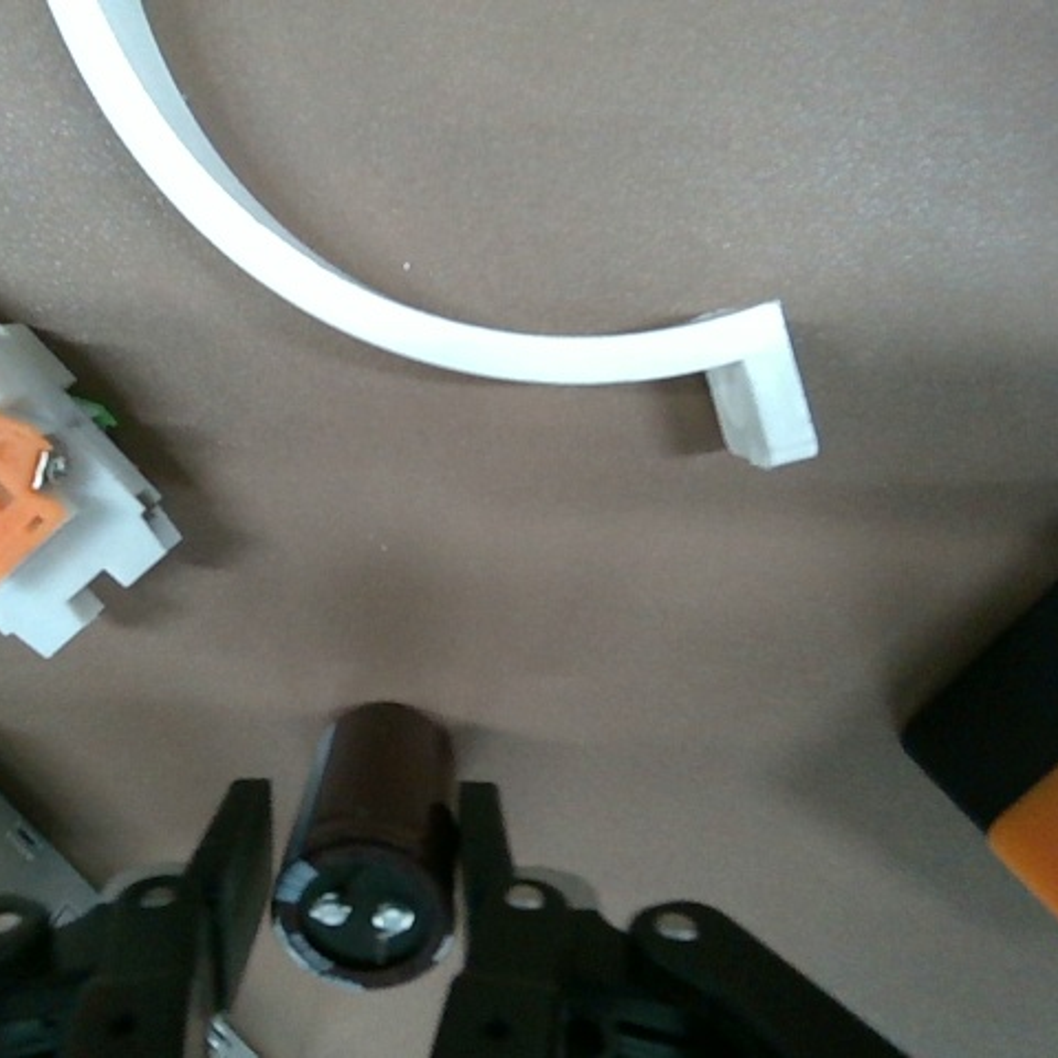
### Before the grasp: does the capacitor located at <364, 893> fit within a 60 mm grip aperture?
yes

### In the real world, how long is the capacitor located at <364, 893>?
52 mm

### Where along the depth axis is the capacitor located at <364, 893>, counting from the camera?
130 mm

